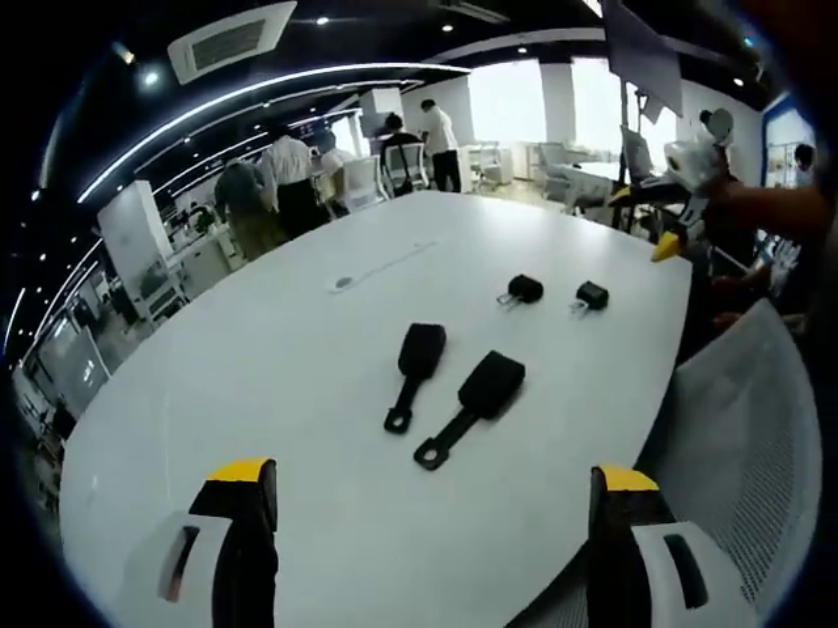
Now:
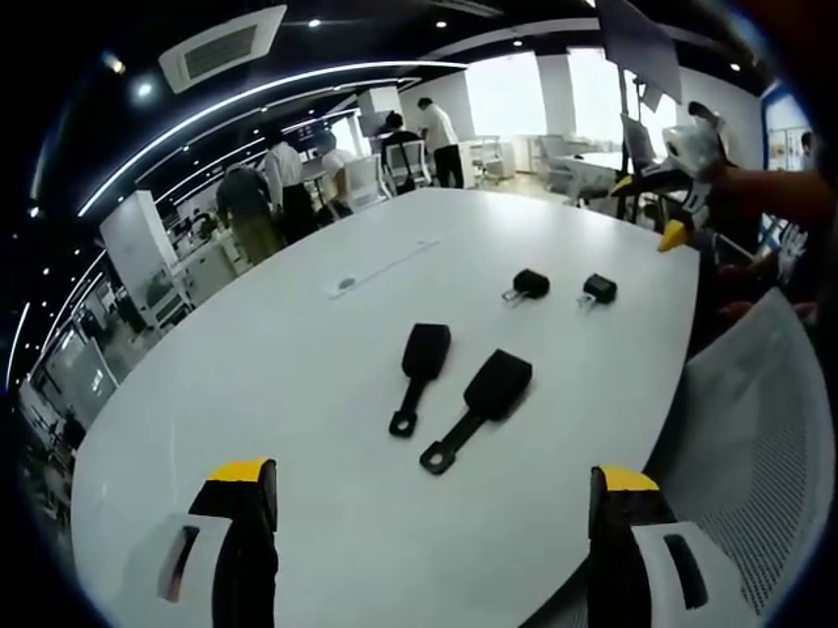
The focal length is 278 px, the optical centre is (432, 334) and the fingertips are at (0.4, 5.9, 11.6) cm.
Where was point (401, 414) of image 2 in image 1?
[396, 410]
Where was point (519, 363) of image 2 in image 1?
[512, 364]
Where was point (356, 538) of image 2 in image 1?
[352, 532]
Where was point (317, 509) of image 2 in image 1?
[313, 503]
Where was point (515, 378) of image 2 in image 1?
[508, 379]
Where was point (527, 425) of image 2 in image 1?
[520, 424]
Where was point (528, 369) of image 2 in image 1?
[521, 370]
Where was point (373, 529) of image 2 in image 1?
[369, 523]
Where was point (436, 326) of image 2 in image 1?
[432, 326]
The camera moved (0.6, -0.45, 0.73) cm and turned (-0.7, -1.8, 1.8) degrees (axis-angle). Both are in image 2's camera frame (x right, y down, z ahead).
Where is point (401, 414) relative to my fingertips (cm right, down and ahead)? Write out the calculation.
In image 1: (396, 410)
Lens distortion: small
Corrected for the turn = (396, 410) rotated by (0.7, 1.8, -1.8) degrees = (407, 407)
Shift in y = 407 - 414 = -7 px, too small to triangulate
Estimated depth ~ 29.5 cm
Right of the camera ~ -3.4 cm
Down from the camera ~ 8.7 cm
Offset = (right, down, depth) - fingertips = (-3.4, 8.7, 29.5) - (0.4, 5.9, 11.6) = (-3.8, 2.8, 17.9) cm
Between the fingers? no
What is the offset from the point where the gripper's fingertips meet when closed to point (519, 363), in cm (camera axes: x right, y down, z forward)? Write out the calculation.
In image 1: (512, 364)
Lens distortion: small
Corrected for the turn = (512, 364) rotated by (0.7, 1.8, -1.8) degrees = (522, 358)
Shift in y = 358 - 363 = -5 px, too small to triangulate
Estimated depth ~ 28.4 cm
Right of the camera ~ 9.2 cm
Down from the camera ~ 3.0 cm
Offset = (right, down, depth) - fingertips = (9.2, 3.0, 28.4) - (0.4, 5.9, 11.6) = (8.8, -2.9, 16.8) cm
Between the fingers? no
